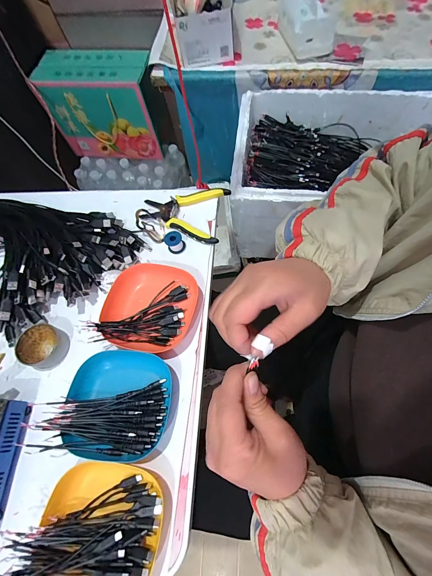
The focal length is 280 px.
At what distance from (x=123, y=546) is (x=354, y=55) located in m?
0.990

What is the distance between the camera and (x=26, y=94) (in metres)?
0.888

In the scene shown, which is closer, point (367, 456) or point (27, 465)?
point (367, 456)

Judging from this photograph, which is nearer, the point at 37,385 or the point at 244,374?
the point at 244,374

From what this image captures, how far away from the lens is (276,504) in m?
0.201

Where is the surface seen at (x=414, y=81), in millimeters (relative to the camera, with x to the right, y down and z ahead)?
(453, -460, 620)

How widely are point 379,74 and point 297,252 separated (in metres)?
0.639

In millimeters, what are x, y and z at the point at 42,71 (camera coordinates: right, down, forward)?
(-469, -590, 884)

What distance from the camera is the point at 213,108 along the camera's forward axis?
756 millimetres

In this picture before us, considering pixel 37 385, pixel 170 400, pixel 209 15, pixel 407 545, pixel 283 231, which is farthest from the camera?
pixel 209 15

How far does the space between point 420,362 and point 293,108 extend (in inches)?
27.77

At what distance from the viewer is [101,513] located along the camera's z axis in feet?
1.089

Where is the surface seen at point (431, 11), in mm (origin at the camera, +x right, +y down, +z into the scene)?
(545, -684, 697)

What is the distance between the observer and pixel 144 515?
1.032 ft

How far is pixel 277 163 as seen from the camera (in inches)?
24.94

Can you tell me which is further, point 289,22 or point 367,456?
point 289,22

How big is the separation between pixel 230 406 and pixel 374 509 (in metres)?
0.158

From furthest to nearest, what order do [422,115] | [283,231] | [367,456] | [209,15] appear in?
[422,115] → [209,15] → [283,231] → [367,456]

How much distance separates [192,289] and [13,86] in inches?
33.45

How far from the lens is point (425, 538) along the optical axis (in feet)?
0.525

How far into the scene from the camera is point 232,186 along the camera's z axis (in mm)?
583

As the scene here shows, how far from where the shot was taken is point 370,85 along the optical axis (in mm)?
636

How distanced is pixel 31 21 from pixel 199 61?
55.6cm
